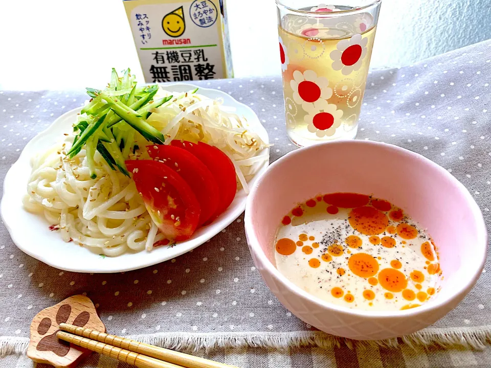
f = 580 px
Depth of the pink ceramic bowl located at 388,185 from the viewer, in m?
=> Looks like 0.382 m.
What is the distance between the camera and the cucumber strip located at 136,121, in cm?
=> Around 42.7 cm.
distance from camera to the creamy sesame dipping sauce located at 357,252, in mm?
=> The creamy sesame dipping sauce located at 357,252 sits about 353 mm away.
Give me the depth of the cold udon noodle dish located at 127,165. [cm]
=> It's about 42.8 cm away.
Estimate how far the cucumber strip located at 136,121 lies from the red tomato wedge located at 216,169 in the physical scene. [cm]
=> Looks like 6.9 cm.
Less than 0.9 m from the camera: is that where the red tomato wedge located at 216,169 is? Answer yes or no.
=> Yes.
